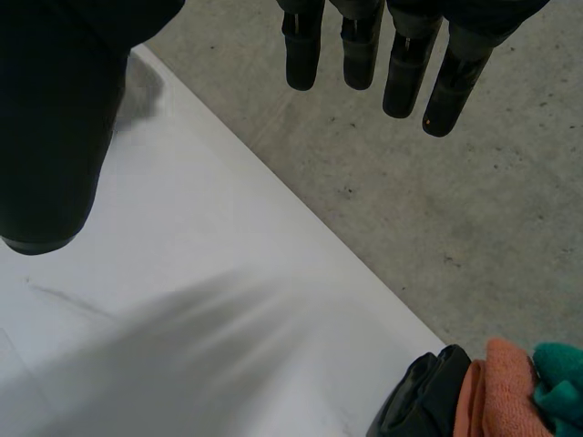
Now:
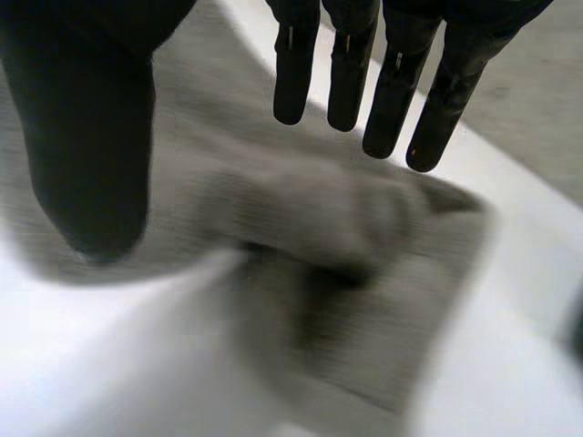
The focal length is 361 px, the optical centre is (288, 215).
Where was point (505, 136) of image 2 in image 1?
[368, 238]
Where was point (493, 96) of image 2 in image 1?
[359, 200]
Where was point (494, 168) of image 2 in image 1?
[356, 266]
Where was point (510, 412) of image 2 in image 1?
out of view
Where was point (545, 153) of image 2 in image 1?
[400, 258]
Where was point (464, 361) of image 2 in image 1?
out of view
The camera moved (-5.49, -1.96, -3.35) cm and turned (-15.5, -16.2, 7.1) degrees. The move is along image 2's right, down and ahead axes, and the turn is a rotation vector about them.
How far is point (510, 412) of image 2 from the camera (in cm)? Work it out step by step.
Same point in image 1: out of view, so can't triangulate
Estimated depth ≈ 24.5 cm
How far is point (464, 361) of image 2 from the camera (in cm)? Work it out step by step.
Same point in image 1: out of view, so can't triangulate
Estimated depth ≈ 25.8 cm
